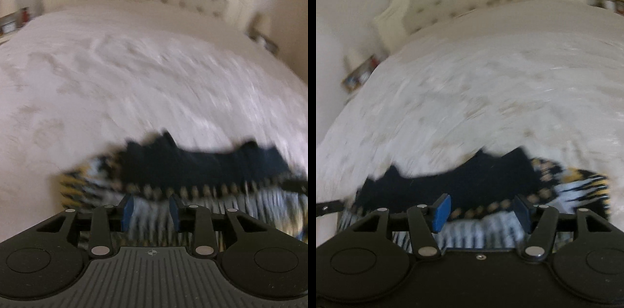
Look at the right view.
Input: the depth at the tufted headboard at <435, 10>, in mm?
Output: 1079 millimetres
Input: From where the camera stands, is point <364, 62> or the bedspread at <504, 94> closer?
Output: the bedspread at <504, 94>
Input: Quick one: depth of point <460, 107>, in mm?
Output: 348 millimetres
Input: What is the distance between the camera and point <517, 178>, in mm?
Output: 200 millimetres
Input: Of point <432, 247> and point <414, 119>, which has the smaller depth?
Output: point <432, 247>
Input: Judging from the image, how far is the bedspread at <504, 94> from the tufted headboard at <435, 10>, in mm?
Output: 1315 millimetres
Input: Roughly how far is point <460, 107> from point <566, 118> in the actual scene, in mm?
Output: 199 millimetres
